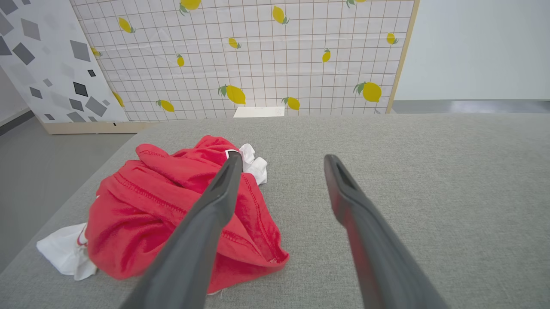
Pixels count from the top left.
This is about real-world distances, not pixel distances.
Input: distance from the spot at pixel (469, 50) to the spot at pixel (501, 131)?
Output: Measured in 3D, the distance from the spot at pixel (469, 50) to the spot at pixel (501, 131) is 87.5 centimetres.
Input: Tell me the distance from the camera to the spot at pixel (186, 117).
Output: From the look of it, the spot at pixel (186, 117) is 101.5 centimetres from the camera.
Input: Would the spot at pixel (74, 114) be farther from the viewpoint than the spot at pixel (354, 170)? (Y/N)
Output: Y
